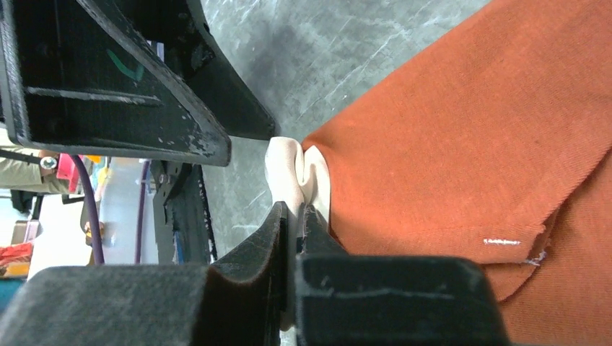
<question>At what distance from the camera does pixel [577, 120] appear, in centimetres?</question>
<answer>8.1 centimetres</answer>
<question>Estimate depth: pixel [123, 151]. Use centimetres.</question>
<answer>13.2 centimetres</answer>
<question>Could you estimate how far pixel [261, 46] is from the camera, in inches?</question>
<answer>9.4 inches</answer>
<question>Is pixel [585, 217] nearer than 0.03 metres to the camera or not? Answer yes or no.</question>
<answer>No</answer>
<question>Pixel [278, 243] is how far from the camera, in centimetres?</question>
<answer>10.0 centimetres</answer>
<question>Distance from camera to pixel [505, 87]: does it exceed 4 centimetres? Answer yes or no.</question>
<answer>Yes</answer>
